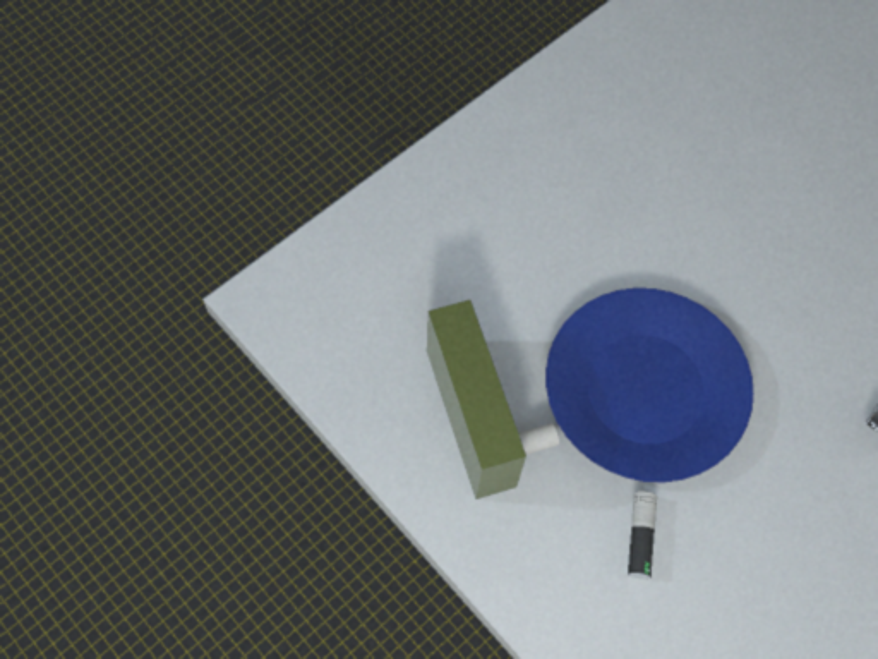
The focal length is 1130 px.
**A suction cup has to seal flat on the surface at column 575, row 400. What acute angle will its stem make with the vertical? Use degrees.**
Roughly 25°.

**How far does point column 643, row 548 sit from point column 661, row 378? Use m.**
Roughly 0.149m.

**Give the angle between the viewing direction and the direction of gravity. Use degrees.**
Roughly 24°.

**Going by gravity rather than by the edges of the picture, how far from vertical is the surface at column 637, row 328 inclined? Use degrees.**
Roughly 67°.

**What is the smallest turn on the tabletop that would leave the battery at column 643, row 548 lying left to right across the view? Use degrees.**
Roughly 81°.

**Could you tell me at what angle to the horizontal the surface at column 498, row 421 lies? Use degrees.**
Roughly 0°.

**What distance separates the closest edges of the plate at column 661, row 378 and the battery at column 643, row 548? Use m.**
Roughly 0.007m.

